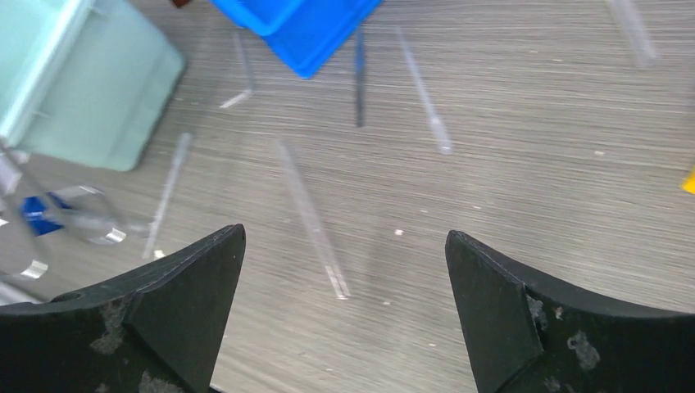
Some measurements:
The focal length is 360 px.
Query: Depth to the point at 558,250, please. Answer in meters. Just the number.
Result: 0.274
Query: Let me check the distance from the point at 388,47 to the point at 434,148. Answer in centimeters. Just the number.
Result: 12.6
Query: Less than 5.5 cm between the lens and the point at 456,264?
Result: no
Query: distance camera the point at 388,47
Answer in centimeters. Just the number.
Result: 36.9
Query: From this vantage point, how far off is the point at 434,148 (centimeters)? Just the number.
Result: 32.7
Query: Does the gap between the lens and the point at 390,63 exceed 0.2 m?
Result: yes
